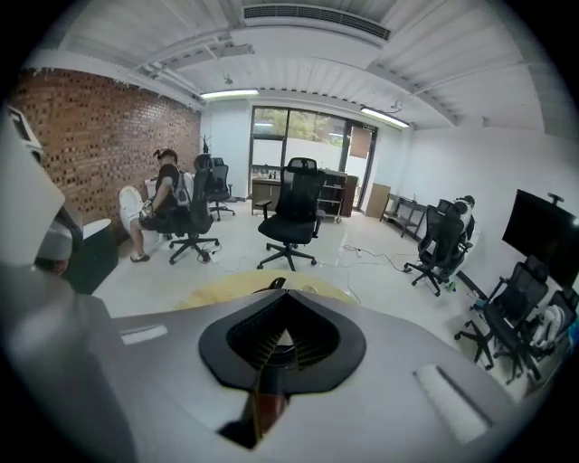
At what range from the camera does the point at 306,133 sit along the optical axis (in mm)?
3264

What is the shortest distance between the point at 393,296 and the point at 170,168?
2.74m

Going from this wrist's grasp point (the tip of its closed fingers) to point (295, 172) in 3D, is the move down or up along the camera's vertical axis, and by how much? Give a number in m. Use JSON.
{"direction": "up", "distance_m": 0.659}

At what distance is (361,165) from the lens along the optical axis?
11.646ft

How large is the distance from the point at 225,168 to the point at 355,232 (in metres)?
3.01

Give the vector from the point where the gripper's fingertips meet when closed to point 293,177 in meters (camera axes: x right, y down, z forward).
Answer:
(0.053, -0.603, 1.350)

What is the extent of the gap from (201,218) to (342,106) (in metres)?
3.86

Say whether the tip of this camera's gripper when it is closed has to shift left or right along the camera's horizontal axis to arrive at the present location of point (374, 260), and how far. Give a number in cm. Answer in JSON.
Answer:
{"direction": "right", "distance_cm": 123.9}

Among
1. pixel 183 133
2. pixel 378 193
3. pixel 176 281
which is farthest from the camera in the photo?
pixel 378 193

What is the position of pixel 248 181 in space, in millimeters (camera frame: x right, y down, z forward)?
(-1191, -1341, 3767)

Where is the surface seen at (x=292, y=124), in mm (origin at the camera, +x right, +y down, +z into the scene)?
(88, -2774, 3164)

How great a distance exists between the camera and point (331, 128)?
10.503ft

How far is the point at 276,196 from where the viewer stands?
8.995 ft

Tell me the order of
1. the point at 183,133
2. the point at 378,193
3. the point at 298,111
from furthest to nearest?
the point at 378,193, the point at 298,111, the point at 183,133

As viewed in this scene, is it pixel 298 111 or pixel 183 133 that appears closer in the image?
pixel 183 133

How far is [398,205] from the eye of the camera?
3.14 meters

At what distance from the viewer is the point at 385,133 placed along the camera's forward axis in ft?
9.38

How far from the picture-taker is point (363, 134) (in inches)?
125.31

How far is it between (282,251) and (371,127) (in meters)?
4.26

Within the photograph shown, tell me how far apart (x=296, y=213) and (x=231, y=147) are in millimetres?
3090

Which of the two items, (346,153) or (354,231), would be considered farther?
(346,153)

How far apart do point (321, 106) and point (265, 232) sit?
3623mm

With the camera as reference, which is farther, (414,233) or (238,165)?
(238,165)

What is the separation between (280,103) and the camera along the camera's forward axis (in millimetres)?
2794

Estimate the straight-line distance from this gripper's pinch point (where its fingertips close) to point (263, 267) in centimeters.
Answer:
145.3

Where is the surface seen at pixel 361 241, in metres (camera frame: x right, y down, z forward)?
(1.284, 0.259, 2.264)

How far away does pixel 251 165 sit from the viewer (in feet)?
11.88
